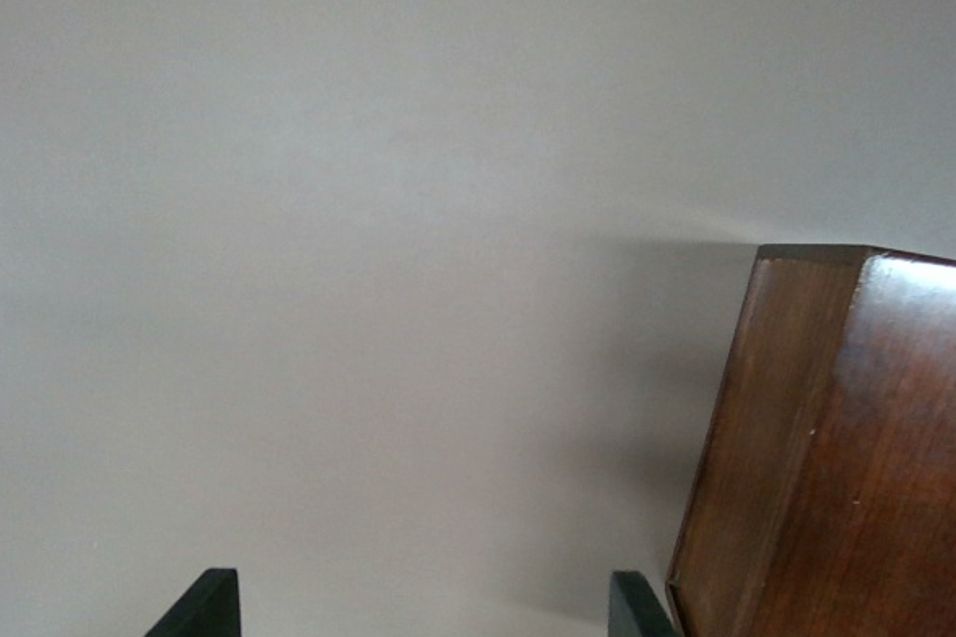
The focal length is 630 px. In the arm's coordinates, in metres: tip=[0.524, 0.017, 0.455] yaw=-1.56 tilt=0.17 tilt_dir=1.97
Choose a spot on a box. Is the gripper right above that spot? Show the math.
Box: at (823, 506)
Where the gripper would land: (527, 357)
Error right in the picture ≈ 0.195 m
Error up in the picture ≈ -0.063 m
Picture right, in the arm's axes = (cos(yaw), sin(yaw)) = (cos(-1.56), sin(-1.56)) = (0.011, -1.000)
Picture up, in the arm's axes = (-sin(yaw), cos(yaw)) = (1.000, 0.011)
Move = error right × picture right + error up × picture up = 0.195 × (0.011, -1.000) + (-0.063) × (1.000, 0.011) = (-0.061, -0.196) m
New position = tip + move = (0.524, 0.017) + (-0.061, -0.196) = (0.463, -0.179) m
Length of the move = √((-0.061)² + (-0.196)²) = 0.205 m
Lined up (within 0.02 m)? 0.205 ≥ 0.02, so no
